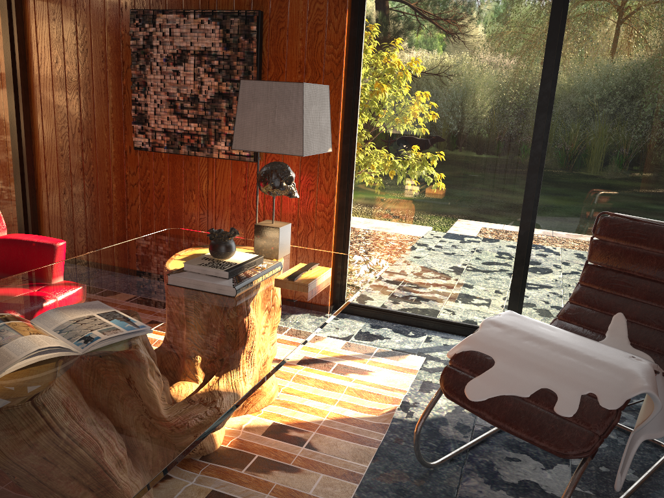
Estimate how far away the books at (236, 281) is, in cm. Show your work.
Opposite edges: (167, 282), (282, 266)
True size: about 43.9 cm
Size in the image = sqrt((282 - 167)^2 + (282 - 266)^2) = 116 px
Focal length: about 580 px
Distance = focal length * true size / size in the image = 580 * 43.9 / 116 = 219.5 cm
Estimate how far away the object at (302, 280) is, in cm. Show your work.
Opposite edges: (280, 274), (327, 280)
True size: about 18.1 cm
Size in the image = sqrt((327 - 280)^2 + (280 - 274)^2) = 47 px
Distance = focal length * true size / size in the image = 580 * 18.1 / 47 = 223.4 cm
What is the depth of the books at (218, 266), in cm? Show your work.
Opposite edges: (183, 268), (263, 260)
True size: about 30.2 cm
Size in the image = sqrt((263 - 183)^2 + (268 - 260)^2) = 80 px
Distance = focal length * true size / size in the image = 580 * 30.2 / 80 = 218.9 cm
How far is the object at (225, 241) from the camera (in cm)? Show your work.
Opposite edges: (222, 229), (222, 259)
True size: about 11.5 cm
Size in the image = 259 - 229 = 30 px
Distance = focal length * true size / size in the image = 580 * 11.5 / 30 = 222.3 cm
